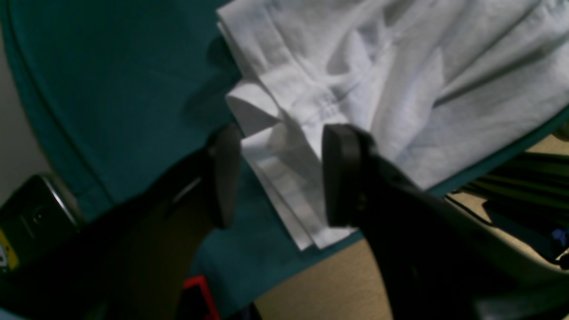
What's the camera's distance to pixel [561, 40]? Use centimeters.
17.5cm.
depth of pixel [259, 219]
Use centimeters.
21.7cm.
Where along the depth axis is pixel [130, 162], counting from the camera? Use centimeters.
21.9cm.
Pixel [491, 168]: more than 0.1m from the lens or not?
Yes.
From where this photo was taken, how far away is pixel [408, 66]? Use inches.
7.1in.
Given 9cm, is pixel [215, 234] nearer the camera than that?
No.
